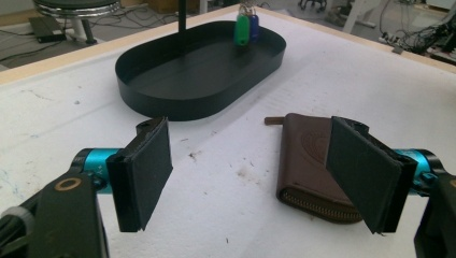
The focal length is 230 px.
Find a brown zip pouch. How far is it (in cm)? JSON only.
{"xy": [309, 190], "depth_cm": 18.1}
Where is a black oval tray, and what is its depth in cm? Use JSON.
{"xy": [185, 72], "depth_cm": 34.3}
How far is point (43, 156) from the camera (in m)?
0.21
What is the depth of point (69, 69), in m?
0.32
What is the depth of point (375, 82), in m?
0.39
